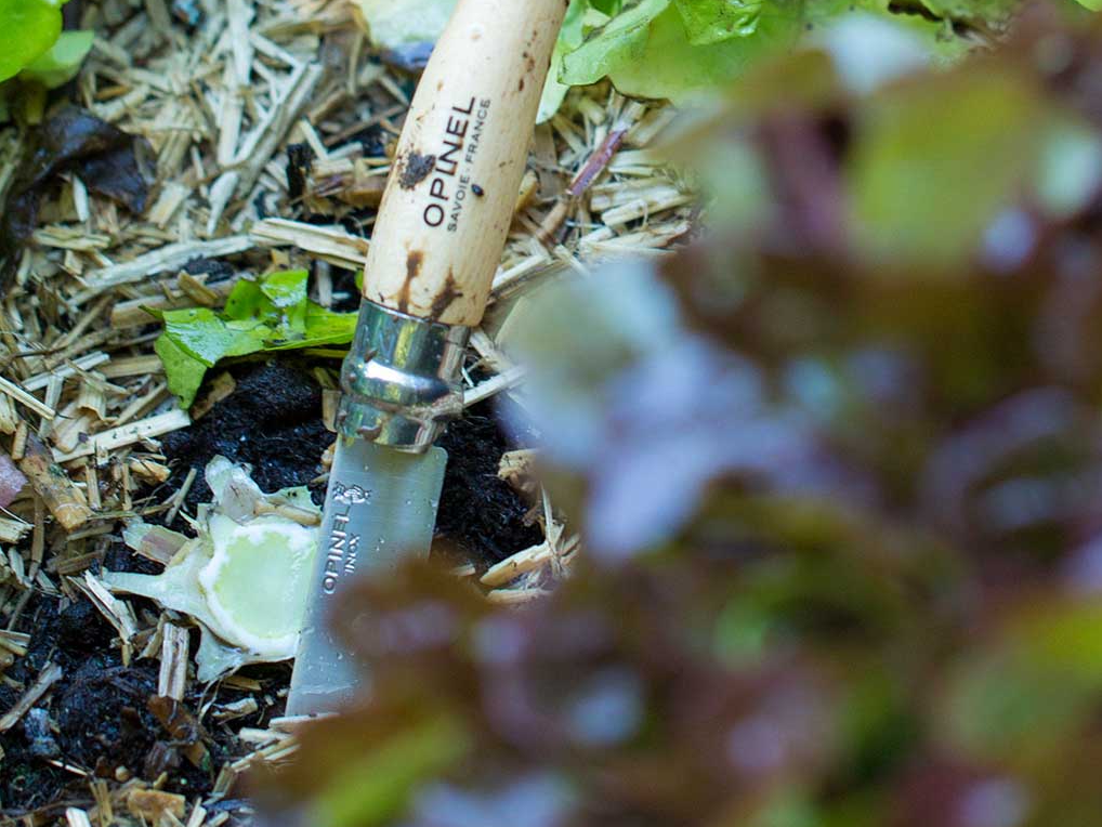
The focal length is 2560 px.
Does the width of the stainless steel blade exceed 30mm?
no

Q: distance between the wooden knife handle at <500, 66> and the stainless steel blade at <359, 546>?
~80mm

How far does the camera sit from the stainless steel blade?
~403mm

